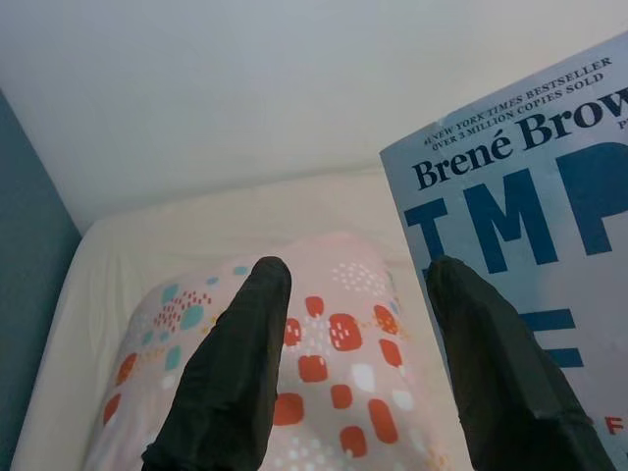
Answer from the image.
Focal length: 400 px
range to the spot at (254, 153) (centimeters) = 85.1
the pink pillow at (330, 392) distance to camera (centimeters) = 34.2
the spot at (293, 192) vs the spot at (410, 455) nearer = spot at (410, 455)
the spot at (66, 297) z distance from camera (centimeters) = 64.5
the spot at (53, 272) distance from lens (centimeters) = 68.2
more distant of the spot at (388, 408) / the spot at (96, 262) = spot at (96, 262)
